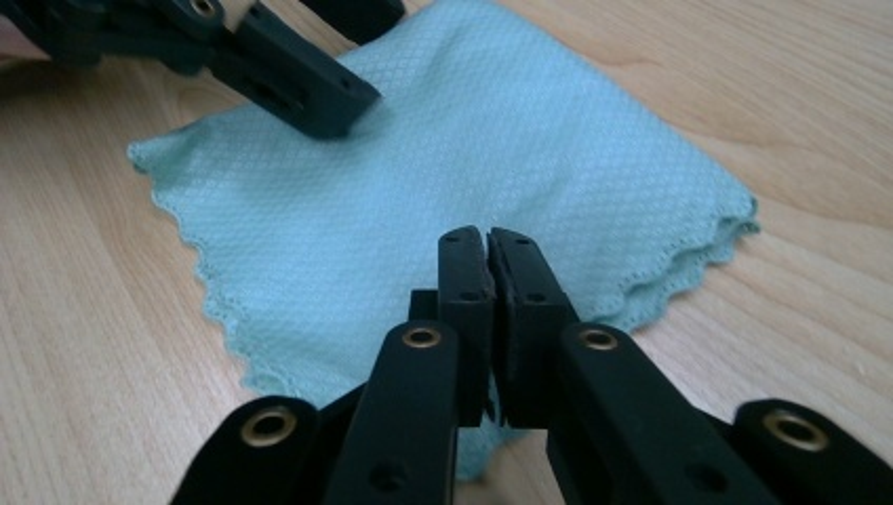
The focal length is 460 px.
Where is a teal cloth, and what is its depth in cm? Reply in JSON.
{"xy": [504, 142], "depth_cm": 13.3}
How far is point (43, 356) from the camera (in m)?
0.12
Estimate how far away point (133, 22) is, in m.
0.10
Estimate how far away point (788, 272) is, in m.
0.12
